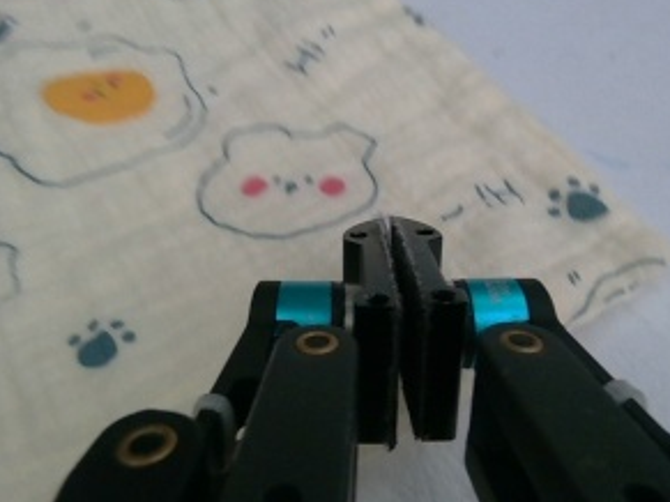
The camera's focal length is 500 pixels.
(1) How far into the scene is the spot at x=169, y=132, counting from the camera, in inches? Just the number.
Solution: 6.7
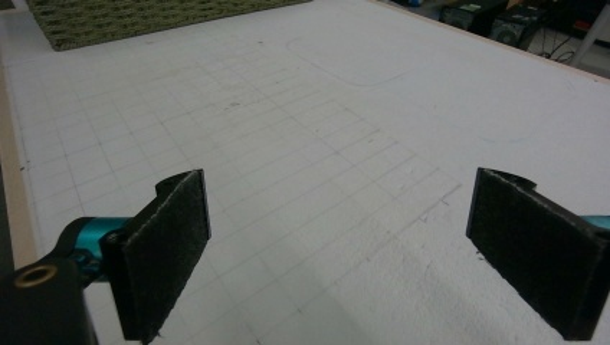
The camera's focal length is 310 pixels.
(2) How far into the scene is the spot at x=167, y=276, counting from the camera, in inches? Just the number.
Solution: 3.0
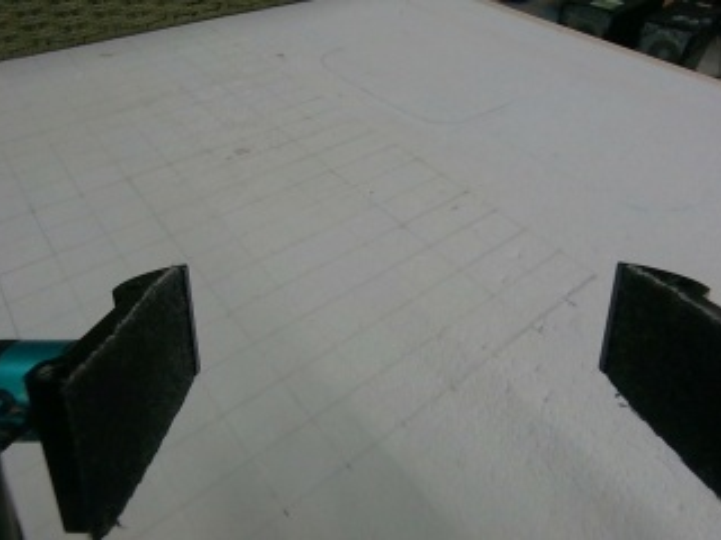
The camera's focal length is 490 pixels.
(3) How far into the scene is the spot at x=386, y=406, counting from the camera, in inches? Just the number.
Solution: 6.8
